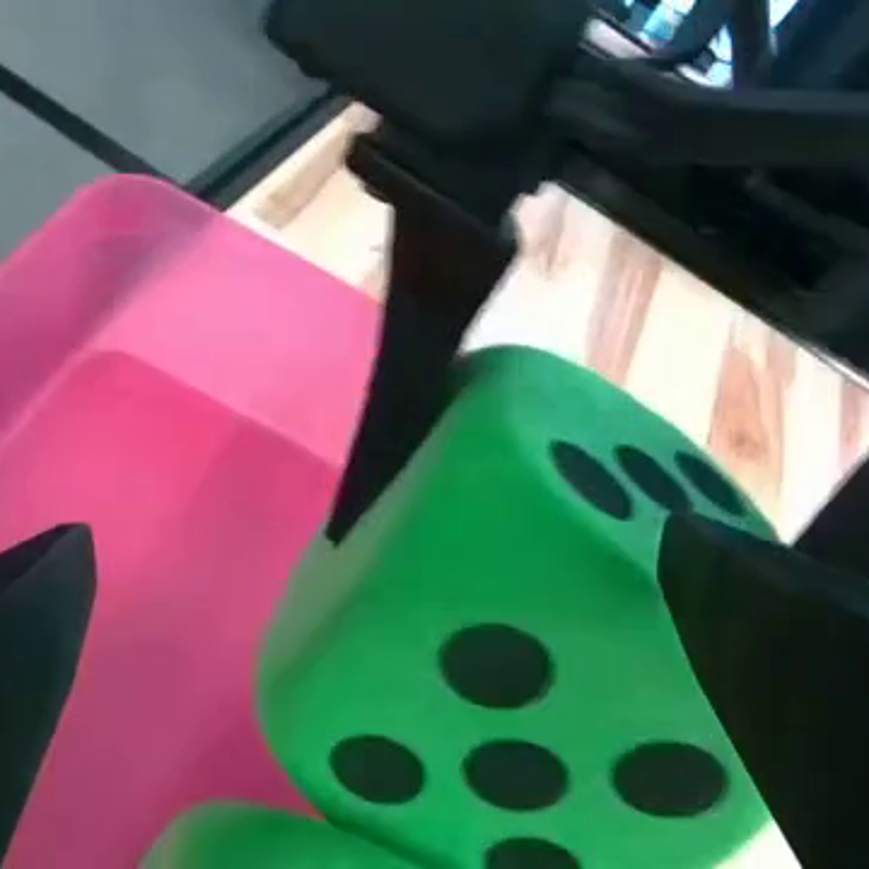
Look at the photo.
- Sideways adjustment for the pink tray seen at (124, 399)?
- left: 7.6cm
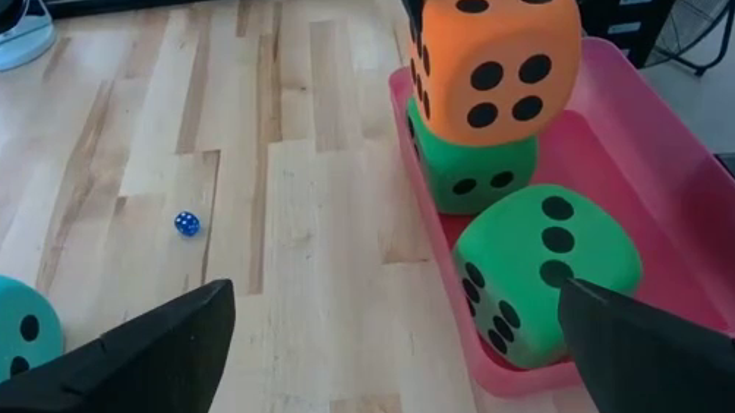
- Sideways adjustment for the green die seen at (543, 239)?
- right: 8.9cm
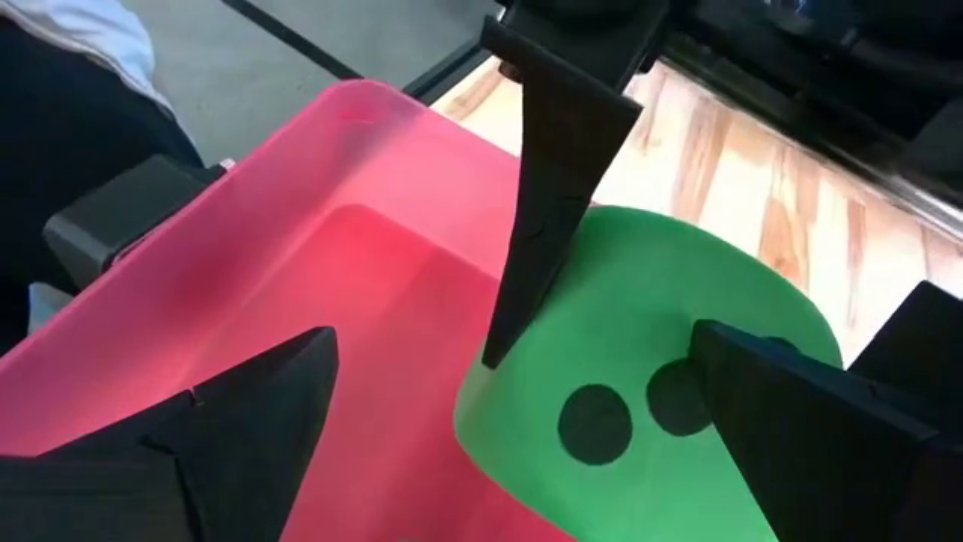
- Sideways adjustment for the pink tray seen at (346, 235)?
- left: 7.4cm
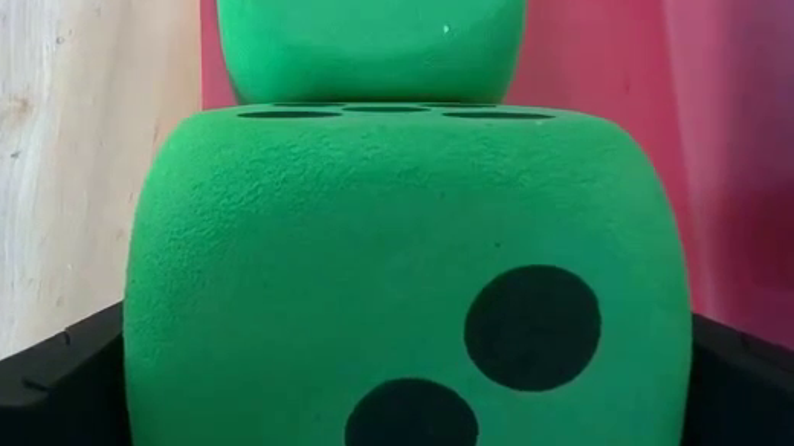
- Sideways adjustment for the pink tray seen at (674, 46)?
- right: 12.4cm
